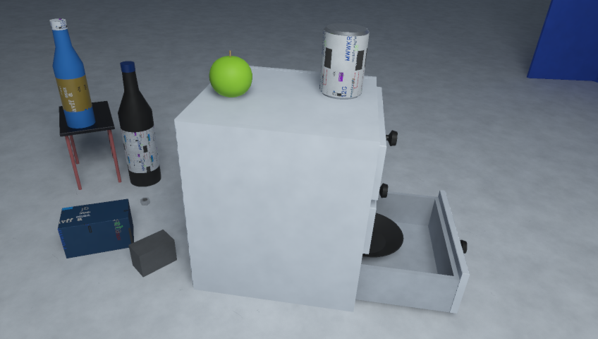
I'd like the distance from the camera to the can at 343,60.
676 mm
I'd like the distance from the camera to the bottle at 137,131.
985 mm
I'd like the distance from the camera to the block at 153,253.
791 mm
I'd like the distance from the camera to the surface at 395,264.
837 mm
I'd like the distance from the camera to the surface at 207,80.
1770 mm
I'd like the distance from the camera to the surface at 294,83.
772 mm
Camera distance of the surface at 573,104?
1710 mm
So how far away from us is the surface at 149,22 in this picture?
2659 mm
